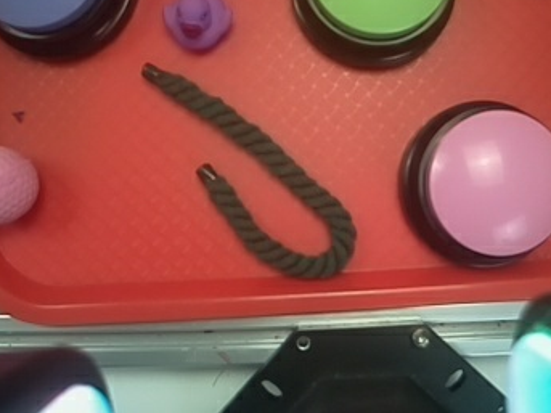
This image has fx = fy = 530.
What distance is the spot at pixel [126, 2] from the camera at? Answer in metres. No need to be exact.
0.28 metres.
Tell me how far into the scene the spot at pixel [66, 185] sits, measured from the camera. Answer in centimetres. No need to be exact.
It's 29 centimetres away.
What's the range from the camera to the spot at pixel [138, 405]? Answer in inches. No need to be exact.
The spot at pixel [138, 405] sits about 11 inches away.
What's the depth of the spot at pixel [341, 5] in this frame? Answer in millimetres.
Estimated at 250 millimetres.
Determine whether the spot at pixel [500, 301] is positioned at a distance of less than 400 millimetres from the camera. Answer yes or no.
yes
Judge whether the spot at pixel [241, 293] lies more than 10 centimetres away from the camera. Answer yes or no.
yes
